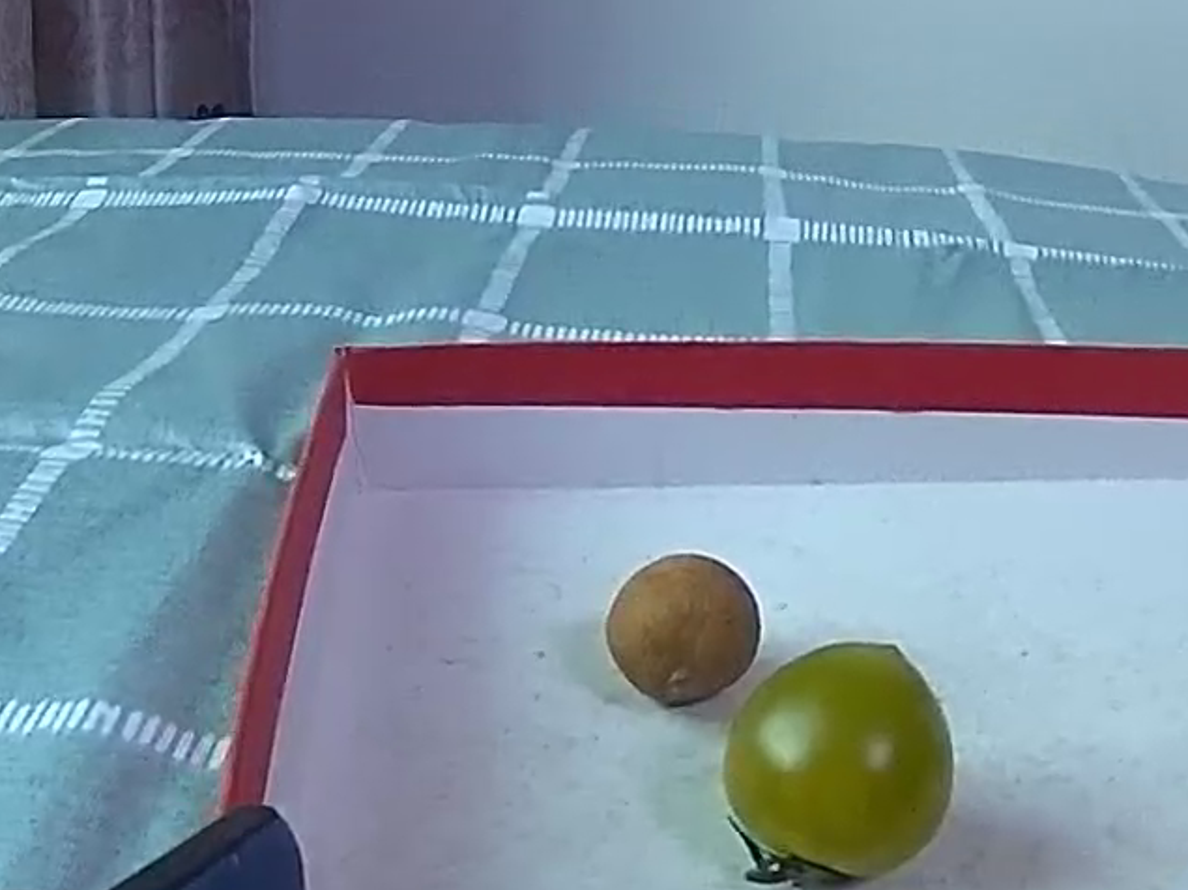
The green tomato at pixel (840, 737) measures 34 mm across.
